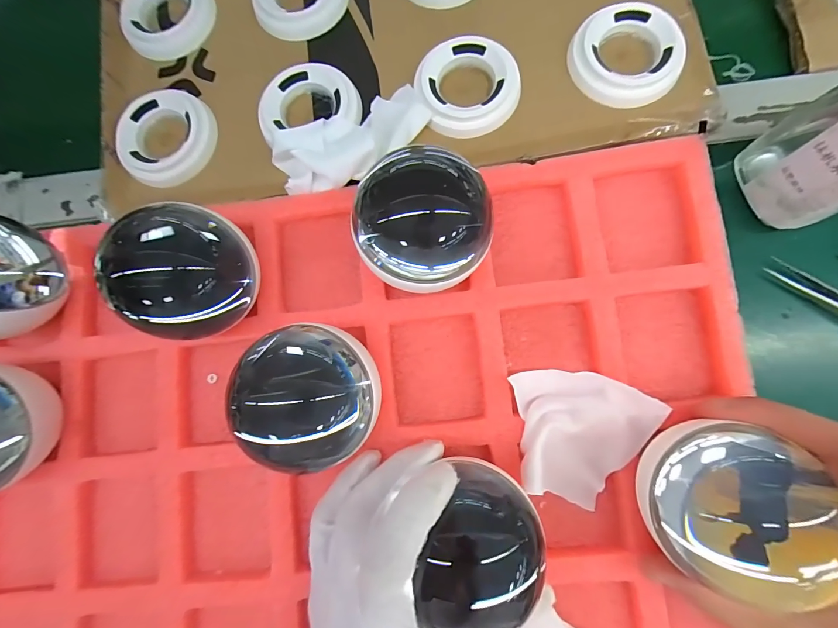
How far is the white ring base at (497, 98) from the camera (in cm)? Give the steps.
Endpoints: (414, 87), (520, 87)
Actual span ≈ 7.3 cm
Span in pixels = 520 - 414 = 106 px
Focal length ≈ 360 px
Distance from the camera = focal length × actual span / span in pixels = 360 × 7.3 / 106 = 24.8 cm
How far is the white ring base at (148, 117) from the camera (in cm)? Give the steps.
Endpoints: (115, 137), (218, 137)
Actual span ≈ 7.5 cm
Span in pixels = 218 - 115 = 103 px
Distance from the camera = focal length × actual span / span in pixels = 360 × 7.5 / 103 = 26.2 cm
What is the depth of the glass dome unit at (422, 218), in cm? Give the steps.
Endpoints: (422, 145), (422, 293)
Actual span ≈ 8.2 cm
Span in pixels = 293 - 145 = 148 px
Distance from the camera = focal length × actual span / span in pixels = 360 × 8.2 / 148 = 19.9 cm
